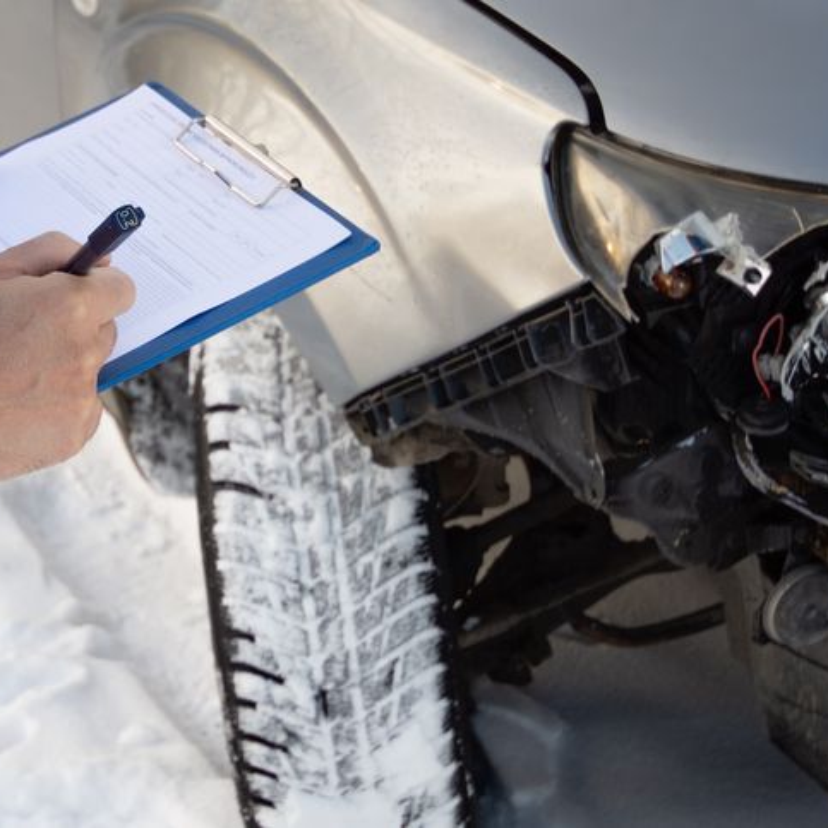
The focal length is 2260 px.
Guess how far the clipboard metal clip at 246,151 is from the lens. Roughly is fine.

about 1.2 metres

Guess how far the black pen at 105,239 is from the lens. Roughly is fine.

about 1.1 metres

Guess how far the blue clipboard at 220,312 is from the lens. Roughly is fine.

about 1.1 metres

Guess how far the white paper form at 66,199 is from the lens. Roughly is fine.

about 1.2 metres

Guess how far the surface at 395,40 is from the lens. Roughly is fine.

about 1.3 metres

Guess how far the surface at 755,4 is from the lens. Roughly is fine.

about 1.2 metres

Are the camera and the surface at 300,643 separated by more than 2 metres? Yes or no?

no

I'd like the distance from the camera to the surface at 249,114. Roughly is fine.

about 1.3 metres

